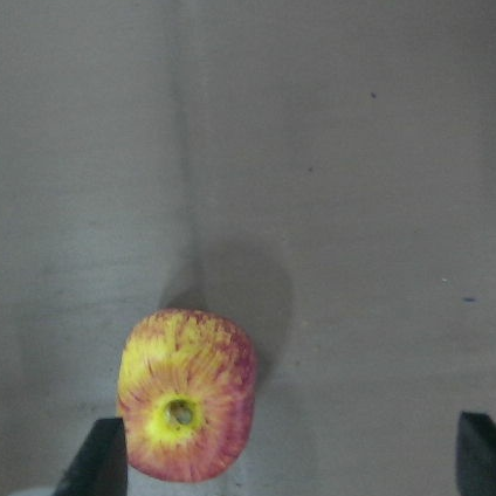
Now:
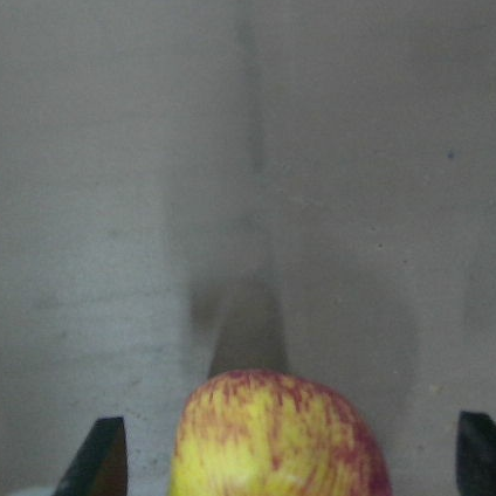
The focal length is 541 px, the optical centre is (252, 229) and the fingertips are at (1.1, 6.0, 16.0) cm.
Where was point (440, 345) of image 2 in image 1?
[308, 294]
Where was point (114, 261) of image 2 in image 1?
[93, 241]
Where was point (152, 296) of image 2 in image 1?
[119, 265]
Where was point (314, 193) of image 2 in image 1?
[222, 195]
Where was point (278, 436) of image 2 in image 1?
[181, 334]
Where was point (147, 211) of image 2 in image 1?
[115, 208]
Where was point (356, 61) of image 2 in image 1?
[247, 109]
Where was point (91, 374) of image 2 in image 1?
[79, 318]
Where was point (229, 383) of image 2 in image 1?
[161, 312]
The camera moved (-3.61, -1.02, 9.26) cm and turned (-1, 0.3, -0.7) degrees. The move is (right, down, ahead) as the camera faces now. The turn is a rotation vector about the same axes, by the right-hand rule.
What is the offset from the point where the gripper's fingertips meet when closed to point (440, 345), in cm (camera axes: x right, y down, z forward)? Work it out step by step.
In image 1: (308, 294)
Lens distortion: small
Without the rotation = (308, 294) rotated by (1, -0.3, 0.7) degrees = (304, 285)
Disparity in x = 304 - 440 = -136 px
Pixels from centre = 304 - 252 = 52 px
Depth = (focal length * move right - pixels from centre * move ahead) / disparity = (541 * (-3.61) - 52 * 9.26) / (-136) = (-1953.01 - 481.52) / (-136) = -2434.53 / (-136) = 17.9 cm
Right of the camera = (x - centre x) * depth / focal length = (440 - 252) * 17.9 / 541 = 6.2 cm
Down from the camera = (y - centre y) * depth / focal length = (345 - 229) * 17.9 / 541 = 3.8 cm
From the fingertips = (right, down, depth) - fingertips = (6.2, 3.8, 17.9) - (1.1, 6.0, 16.0) = (5.1, -2.2, 1.9) cm
Would the fingertips close on that exact spot? no
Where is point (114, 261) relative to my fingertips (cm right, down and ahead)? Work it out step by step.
In image 1: (93, 241)
Lens distortion: small
Without the rotation = (93, 241) rotated by (1, -0.3, 0.7) degrees = (90, 230)
Disparity in y = 230 - 261 = -31 px
Pixels from centre = 230 - 229 = 1 px
Depth = (focal length * move down - pixels from centre * move ahead) / disparity = (541 * (-1.02) - 1 * 9.26) / (-31) = (-551.82 - 9.26) / (-31) = -561.08 / (-31) = 18.1 cm
Right of the camera = (x - centre x) * depth / focal length = (114 - 252) * 18.1 / 541 = -4.6 cm
Down from the camera = (y - centre y) * depth / focal length = (261 - 229) * 18.1 / 541 = 1.1 cm
From the fingertips = (right, down, depth) - fingertips = (-4.6, 1.1, 18.1) - (1.1, 6.0, 16.0) = (-5.7, -4.9, 2.1) cm
Would the fingertips close on that exact spot? no
